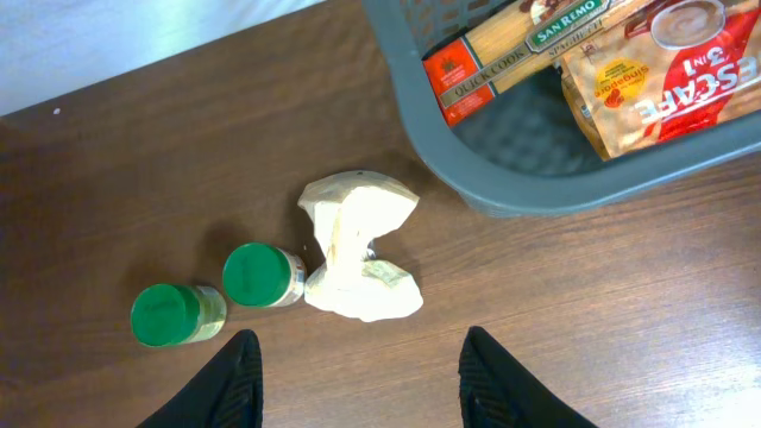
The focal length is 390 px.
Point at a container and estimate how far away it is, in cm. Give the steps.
Position in the image: (178, 310)
Edges: (178, 285), (178, 344)
Size in pixels = 344 - 285 = 59 px
Physical size ~ 6.1 cm
Depth = focal length * physical size / size in pixels = 390 * 6.1 / 59 = 40.3 cm
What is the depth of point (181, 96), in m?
0.56
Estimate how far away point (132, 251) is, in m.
0.52
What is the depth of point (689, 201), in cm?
41.8
